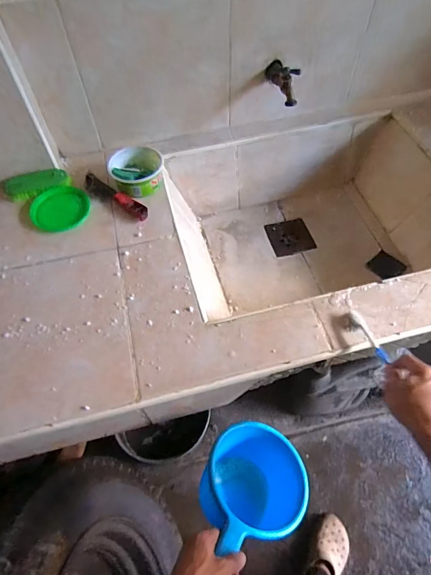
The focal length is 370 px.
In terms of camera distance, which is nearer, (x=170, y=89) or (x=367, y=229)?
(x=170, y=89)

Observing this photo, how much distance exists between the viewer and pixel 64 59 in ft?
2.292

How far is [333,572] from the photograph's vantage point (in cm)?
106.0

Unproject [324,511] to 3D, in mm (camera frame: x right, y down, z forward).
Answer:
(367, 749, 1232)

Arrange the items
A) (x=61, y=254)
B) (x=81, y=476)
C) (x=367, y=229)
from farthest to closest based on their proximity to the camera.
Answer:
(x=367, y=229) → (x=81, y=476) → (x=61, y=254)

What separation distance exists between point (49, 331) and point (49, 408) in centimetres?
12.9

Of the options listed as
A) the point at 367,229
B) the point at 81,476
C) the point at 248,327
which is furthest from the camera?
the point at 367,229

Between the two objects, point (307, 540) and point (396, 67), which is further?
point (307, 540)

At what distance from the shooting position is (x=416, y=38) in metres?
0.932

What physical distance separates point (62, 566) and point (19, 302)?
0.509 m

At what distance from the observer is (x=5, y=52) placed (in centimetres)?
62.5

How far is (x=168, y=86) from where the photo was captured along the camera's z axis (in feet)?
2.621

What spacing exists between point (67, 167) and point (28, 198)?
0.122m

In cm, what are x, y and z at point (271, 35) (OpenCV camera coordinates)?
(11.8, -53.1, 77.6)

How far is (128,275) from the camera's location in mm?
669

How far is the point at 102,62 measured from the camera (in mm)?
723

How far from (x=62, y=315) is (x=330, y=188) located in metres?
0.795

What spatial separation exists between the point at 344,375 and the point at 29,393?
0.808 metres

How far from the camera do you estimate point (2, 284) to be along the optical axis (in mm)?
666

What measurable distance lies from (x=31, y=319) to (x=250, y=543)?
992mm

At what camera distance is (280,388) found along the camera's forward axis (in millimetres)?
1252

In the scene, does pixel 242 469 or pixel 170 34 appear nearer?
pixel 242 469

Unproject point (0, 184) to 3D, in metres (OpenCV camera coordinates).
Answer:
(-0.464, -0.222, 0.792)
